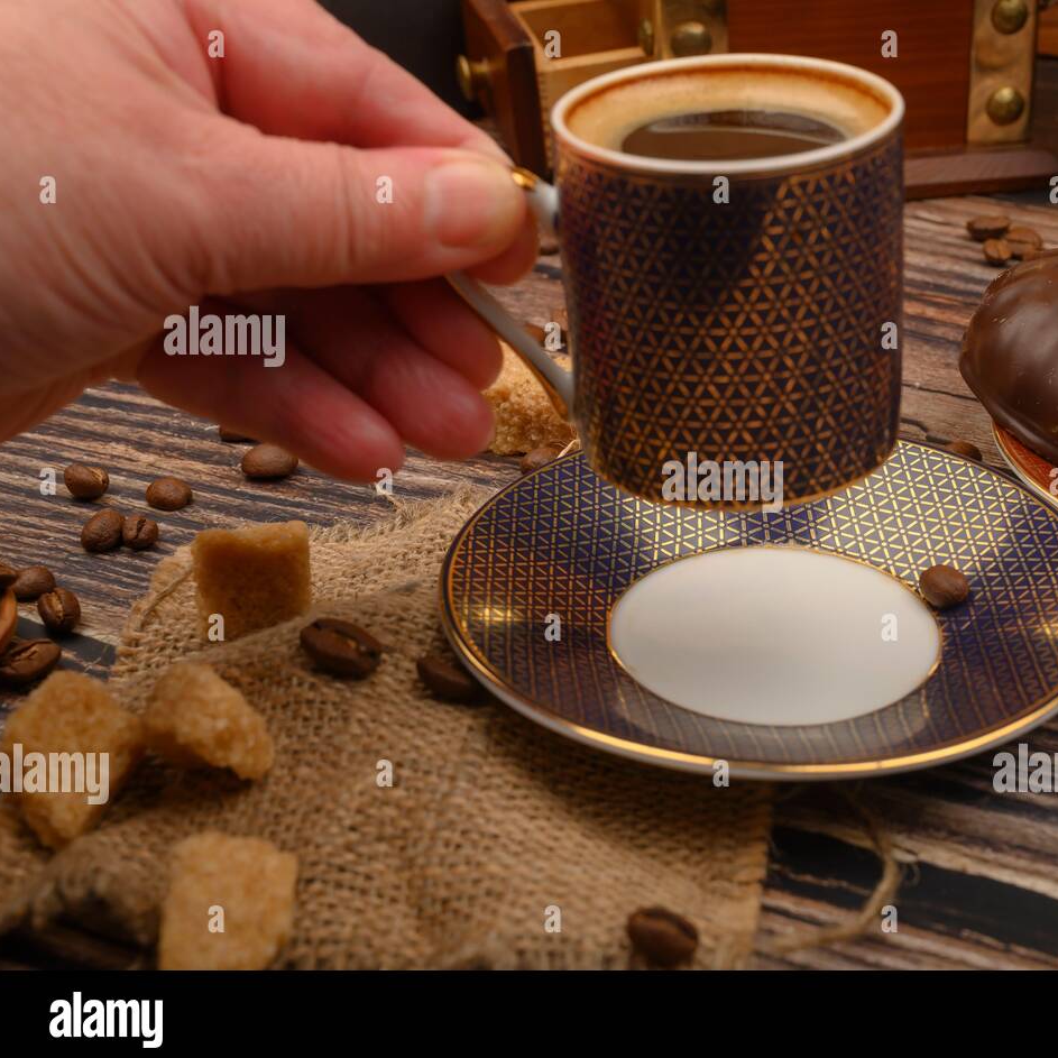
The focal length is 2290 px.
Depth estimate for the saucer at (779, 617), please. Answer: 0.41 m.
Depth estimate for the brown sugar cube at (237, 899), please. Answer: 0.35 m.
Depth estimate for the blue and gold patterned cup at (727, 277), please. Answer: 0.35 m.
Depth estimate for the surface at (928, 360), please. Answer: 0.54 m.
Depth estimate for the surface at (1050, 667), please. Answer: 0.39 m.
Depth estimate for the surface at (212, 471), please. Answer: 0.50 m.
